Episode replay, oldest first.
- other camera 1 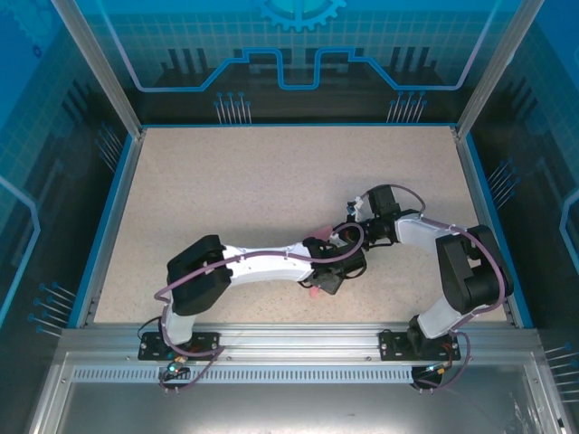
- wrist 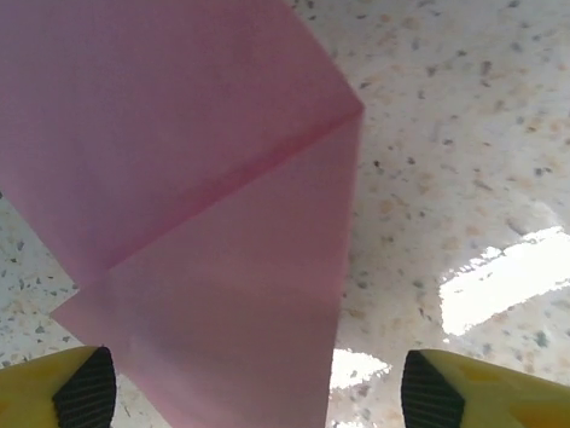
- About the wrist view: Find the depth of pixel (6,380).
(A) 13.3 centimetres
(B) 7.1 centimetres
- (B) 7.1 centimetres
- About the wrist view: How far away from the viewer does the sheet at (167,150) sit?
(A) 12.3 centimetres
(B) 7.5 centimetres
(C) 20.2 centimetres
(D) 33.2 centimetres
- (A) 12.3 centimetres
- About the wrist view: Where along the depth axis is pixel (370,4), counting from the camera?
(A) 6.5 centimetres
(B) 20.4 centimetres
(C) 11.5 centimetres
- (C) 11.5 centimetres
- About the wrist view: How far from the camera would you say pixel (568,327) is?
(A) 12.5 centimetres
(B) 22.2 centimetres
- (A) 12.5 centimetres
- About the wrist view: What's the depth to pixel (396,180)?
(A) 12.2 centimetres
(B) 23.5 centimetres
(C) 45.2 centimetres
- (A) 12.2 centimetres
